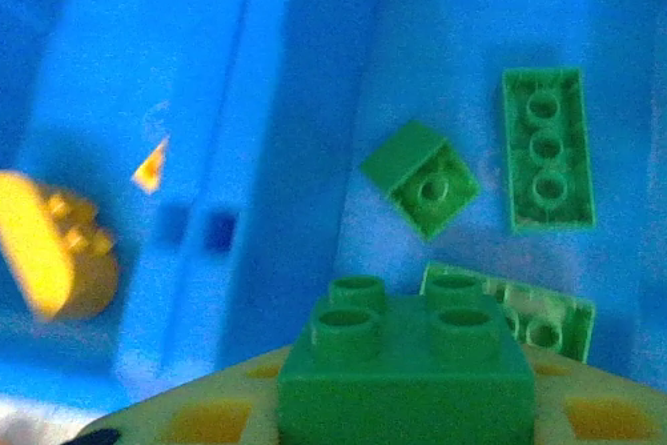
Operator: Would the green brick near column 550, row 189 have to move leftward in the picture to reach its centre?
Robot: yes
Operator: To help a person at the camera spot the green brick near column 550, row 189, should I tell them it's right or left of the green lego near column 405, row 392?
Robot: right
Operator: If the photo is rotated 90 degrees clockwise, which ends up farther left: the green brick near column 550, row 189 or the green lego near column 405, row 392?
Robot: the green lego
Operator: If a sensor reports each object's distance from the lens in meters, which reading would be higher, the green lego near column 405, row 392 or the green brick near column 550, row 189?
Robot: the green brick
